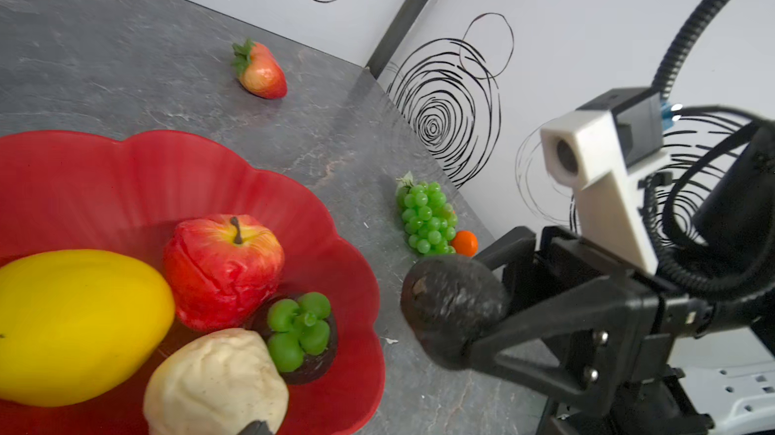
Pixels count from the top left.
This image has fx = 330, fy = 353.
the depth move for the red plastic strawberry seen at [261, 75] to reach the red apple, relative to the camera, is closer
For the red apple to be centred across the width of the image, it must move to the right.
With the camera unmoved, the horizontal direction the red plastic strawberry seen at [261, 75] must move in to be centred is right.
